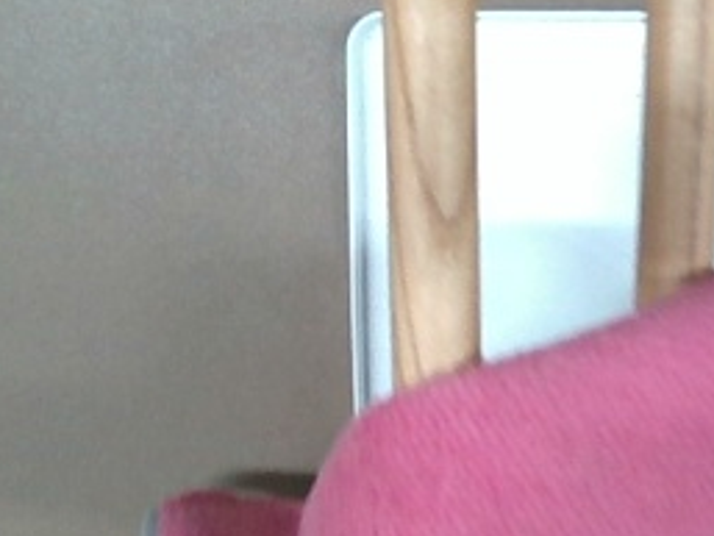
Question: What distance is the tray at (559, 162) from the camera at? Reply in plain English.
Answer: Approximately 287 millimetres.

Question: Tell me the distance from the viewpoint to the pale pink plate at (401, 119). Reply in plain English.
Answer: There isn't a pale pink plate in this view.

